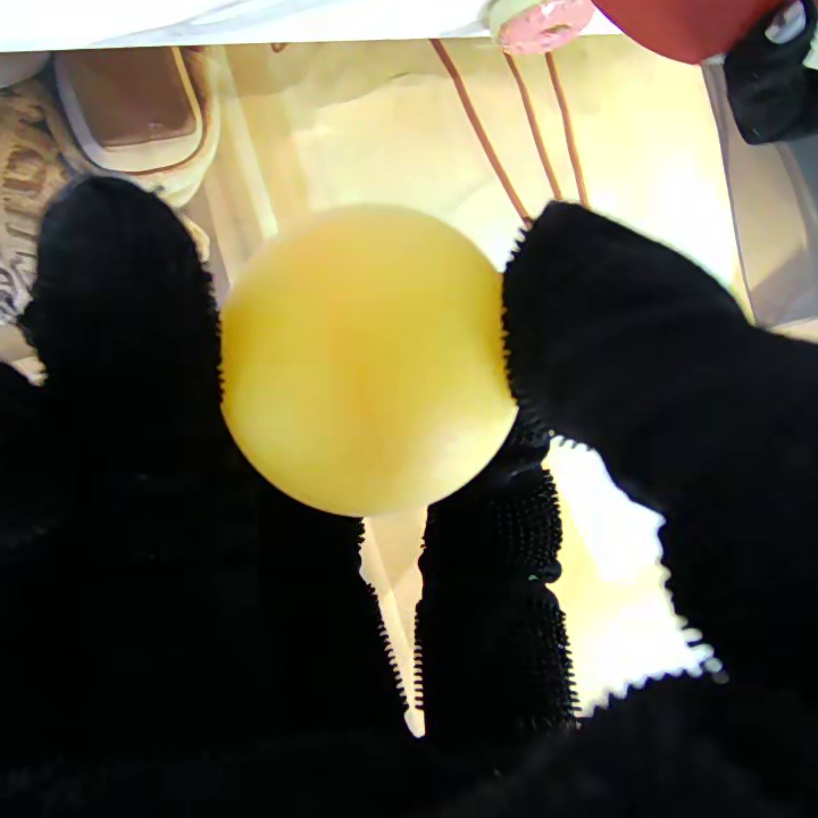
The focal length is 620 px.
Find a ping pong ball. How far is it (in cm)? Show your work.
Position in the image: (367, 393)
Endpoints: (346, 208), (381, 513)
Size in the image = √((381 − 346)² + (513 − 208)²) = 307 px
Real size ≈ 4.9 cm
Distance = focal length × real size / size in the image = 620 × 4.9 / 307 = 9.9 cm
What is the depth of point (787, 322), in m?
0.827
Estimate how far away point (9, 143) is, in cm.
46.2
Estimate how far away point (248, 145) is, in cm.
52.9
